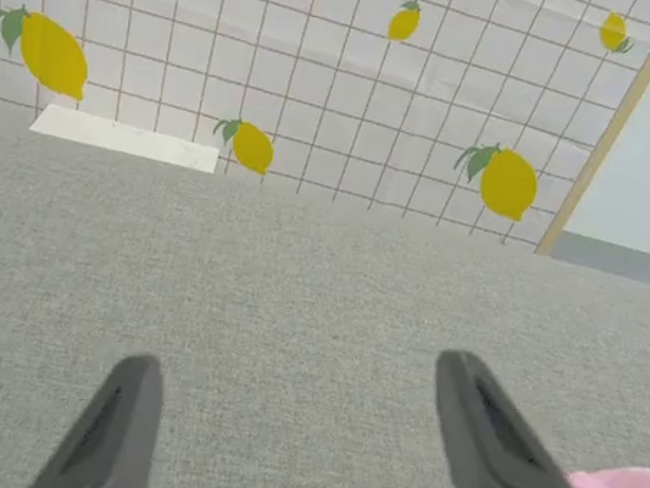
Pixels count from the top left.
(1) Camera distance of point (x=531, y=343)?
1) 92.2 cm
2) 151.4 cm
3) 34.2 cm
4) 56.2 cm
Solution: 3) 34.2 cm
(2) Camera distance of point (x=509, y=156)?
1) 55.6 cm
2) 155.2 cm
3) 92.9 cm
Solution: 3) 92.9 cm
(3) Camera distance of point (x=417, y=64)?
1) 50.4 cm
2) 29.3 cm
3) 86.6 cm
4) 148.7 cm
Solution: 3) 86.6 cm
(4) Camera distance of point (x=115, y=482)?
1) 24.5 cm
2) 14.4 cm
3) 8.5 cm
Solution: 3) 8.5 cm
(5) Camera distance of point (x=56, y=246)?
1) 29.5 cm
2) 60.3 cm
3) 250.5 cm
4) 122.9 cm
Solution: 1) 29.5 cm
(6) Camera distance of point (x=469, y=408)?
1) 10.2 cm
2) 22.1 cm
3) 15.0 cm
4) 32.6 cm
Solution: 1) 10.2 cm
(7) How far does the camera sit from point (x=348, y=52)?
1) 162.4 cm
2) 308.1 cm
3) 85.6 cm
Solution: 3) 85.6 cm
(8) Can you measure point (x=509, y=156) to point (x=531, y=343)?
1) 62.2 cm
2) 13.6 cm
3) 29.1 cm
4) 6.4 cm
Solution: 1) 62.2 cm
